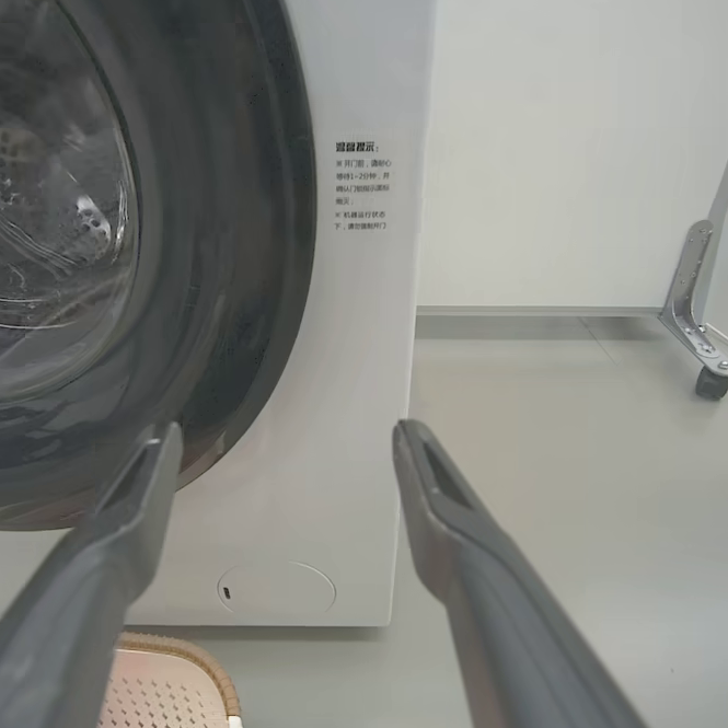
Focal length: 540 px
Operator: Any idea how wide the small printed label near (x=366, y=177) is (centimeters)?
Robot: Roughly 3.6cm.
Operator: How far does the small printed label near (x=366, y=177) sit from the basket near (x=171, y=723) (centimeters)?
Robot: Roughly 44.0cm.
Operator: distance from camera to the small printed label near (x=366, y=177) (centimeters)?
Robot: Roughly 30.1cm.
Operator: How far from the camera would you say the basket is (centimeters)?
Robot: Roughly 45.2cm.
